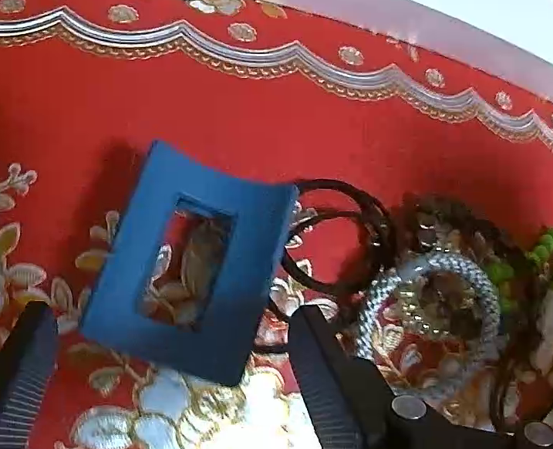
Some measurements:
> Give me the depth of the surface at x=99, y=406. (in mm)
About 138 mm.
> Give the depth of the surface at x=251, y=77 relative to the camera. (in mm)
About 189 mm.
> Determine whether the surface at x=220, y=99 is positioned at a distance of less than 300 mm from the camera. True or false?
True.
> Find the distance between the surface at x=394, y=180 and the camera. (in mm)
About 197 mm.
> Is the gap between the camera and the surface at x=46, y=127 smaller than 300 mm? True or false?
True.
> Of the surface at x=544, y=406 and the surface at x=128, y=367, which one is farther from the camera?
The surface at x=544, y=406.
